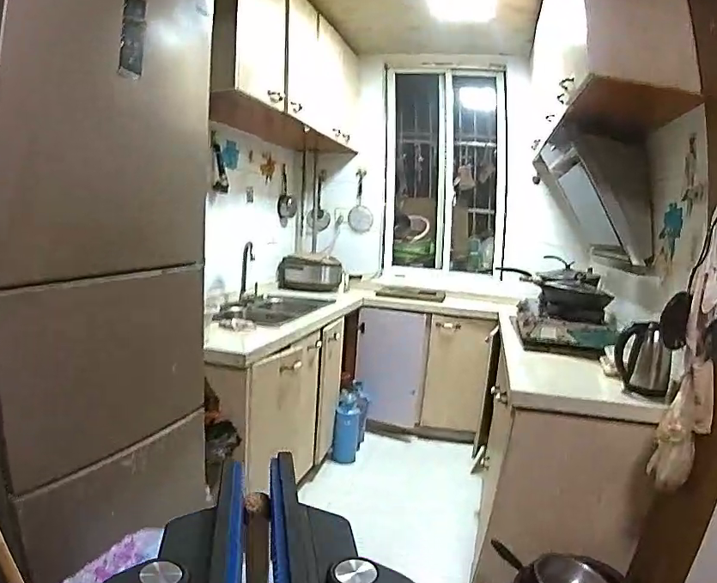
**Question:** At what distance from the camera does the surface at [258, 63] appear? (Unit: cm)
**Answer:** 182.1 centimetres

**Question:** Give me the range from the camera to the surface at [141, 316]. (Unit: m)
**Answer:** 0.953 metres

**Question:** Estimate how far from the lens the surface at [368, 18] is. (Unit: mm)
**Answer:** 2579 millimetres

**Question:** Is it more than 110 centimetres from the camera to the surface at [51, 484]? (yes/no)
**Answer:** no

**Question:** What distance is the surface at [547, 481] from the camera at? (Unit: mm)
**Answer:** 1383 millimetres

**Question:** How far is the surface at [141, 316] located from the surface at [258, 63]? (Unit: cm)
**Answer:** 125.2 centimetres

